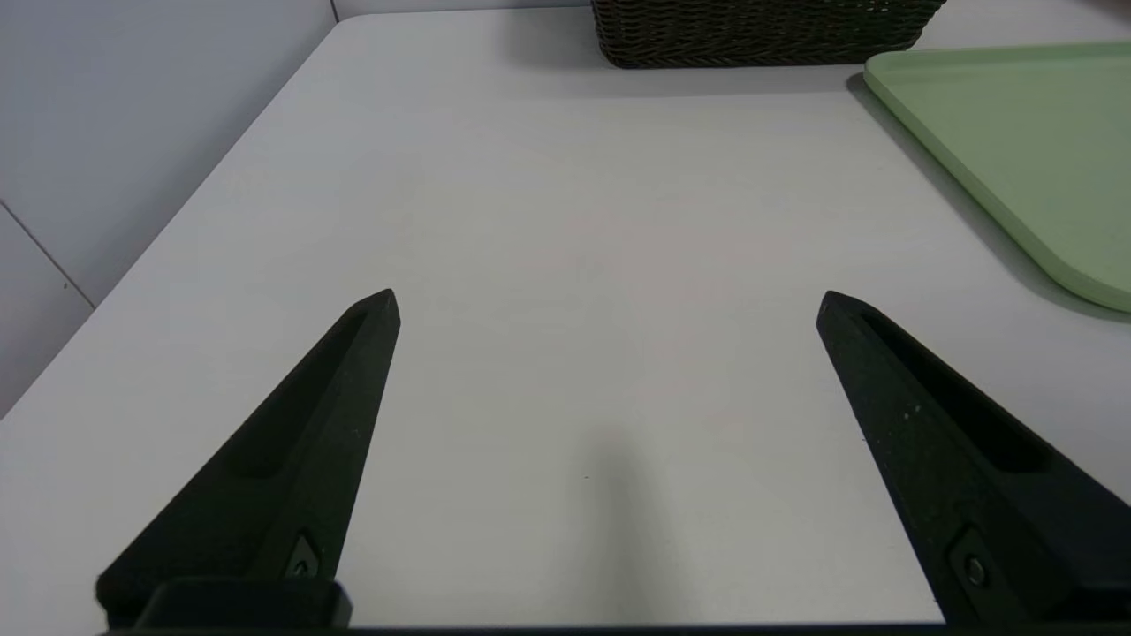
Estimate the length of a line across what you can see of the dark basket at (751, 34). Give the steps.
Actual size ≈ 23.9 cm
Edges: (596, 34), (921, 34)
Apparent size = 921 − 596 = 325 px
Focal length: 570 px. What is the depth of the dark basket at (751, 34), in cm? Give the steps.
Distance = focal length × actual size / apparent size = 570 × 23.9 / 325 = 41.9 cm
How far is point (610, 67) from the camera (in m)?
0.445
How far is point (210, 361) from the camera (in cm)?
24.1
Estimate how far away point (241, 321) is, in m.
0.257
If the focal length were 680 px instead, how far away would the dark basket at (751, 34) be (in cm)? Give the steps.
Distance = focal length × actual size / apparent size = 680 × 23.9 / 325 = 50.0 cm
